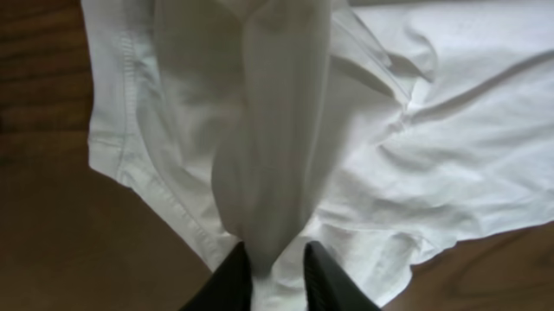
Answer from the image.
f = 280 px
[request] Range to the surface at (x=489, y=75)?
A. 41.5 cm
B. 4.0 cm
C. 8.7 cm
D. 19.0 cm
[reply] D.
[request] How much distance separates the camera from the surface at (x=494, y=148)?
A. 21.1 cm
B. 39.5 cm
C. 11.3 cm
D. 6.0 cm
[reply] A.
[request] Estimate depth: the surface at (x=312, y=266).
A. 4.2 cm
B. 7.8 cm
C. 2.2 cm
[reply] B.
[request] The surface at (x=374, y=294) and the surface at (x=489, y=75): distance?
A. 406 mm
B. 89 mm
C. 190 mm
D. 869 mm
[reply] C.
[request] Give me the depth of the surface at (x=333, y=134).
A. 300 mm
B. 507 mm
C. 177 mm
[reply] C.
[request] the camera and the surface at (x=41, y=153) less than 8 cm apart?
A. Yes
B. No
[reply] B.
